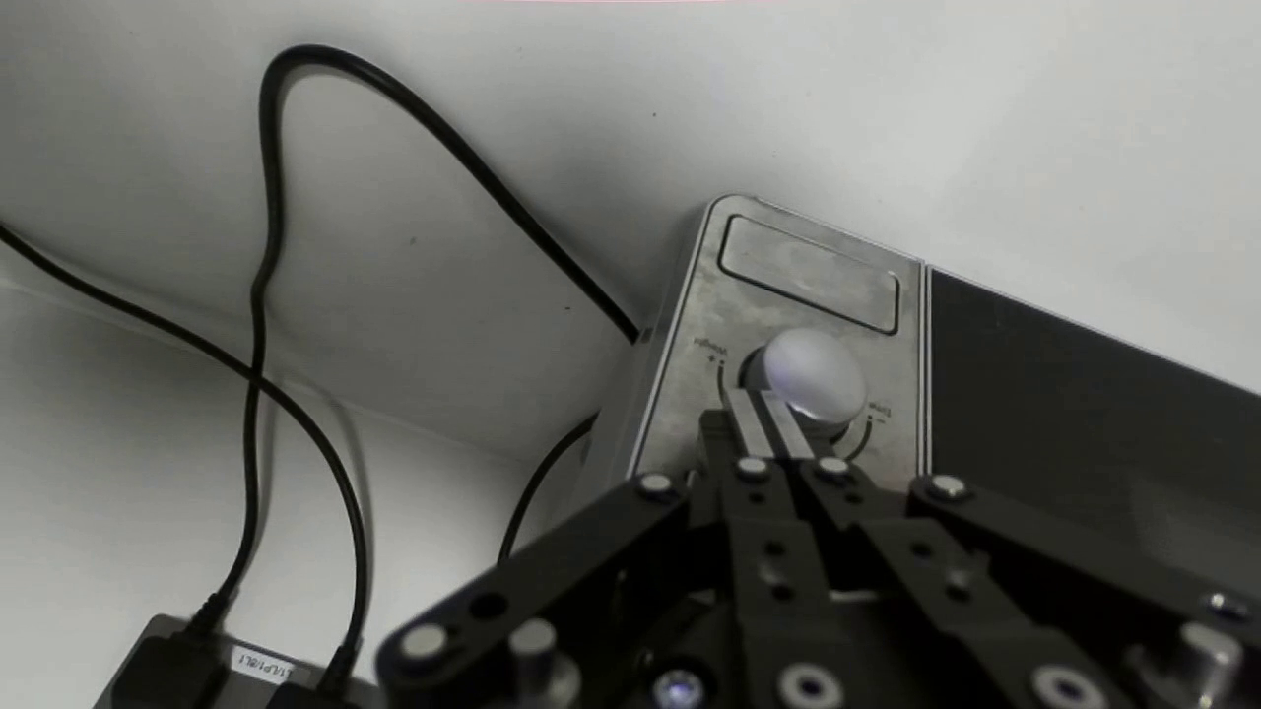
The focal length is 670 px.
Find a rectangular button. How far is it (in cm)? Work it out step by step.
Location: (813, 270)
Endpoints: (722, 240), (898, 307)
Apparent size = √((898 − 722)² + (307 − 240)²) = 188 px
Actual size ≈ 6.1 cm
Depth = focal length × actual size / apparent size = 670 × 6.1 / 188 = 21.7 cm
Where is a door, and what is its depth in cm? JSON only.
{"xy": [1075, 394], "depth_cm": 21.8}
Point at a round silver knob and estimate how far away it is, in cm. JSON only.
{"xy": [815, 375], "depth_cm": 17.9}
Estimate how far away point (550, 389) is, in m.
0.393
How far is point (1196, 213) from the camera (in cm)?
21.0
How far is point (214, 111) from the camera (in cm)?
28.6
